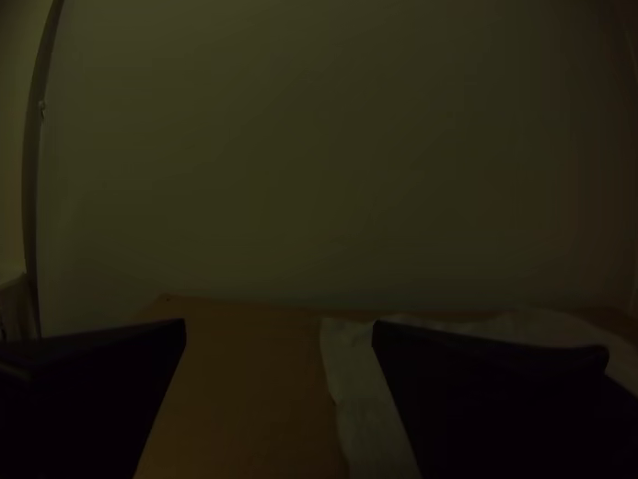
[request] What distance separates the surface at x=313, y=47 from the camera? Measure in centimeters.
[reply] about 51.7 cm
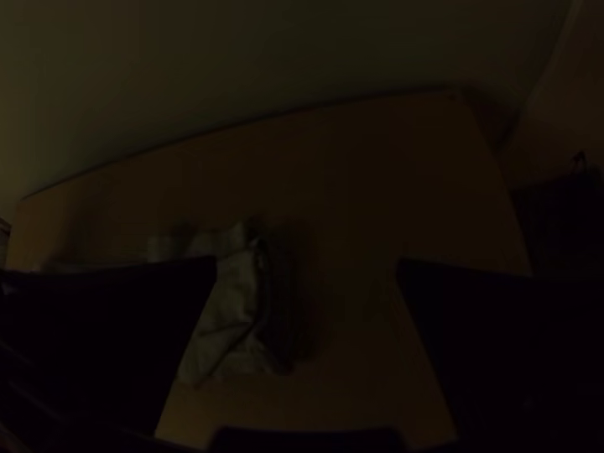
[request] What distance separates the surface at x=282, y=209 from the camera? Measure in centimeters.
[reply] about 39.1 cm
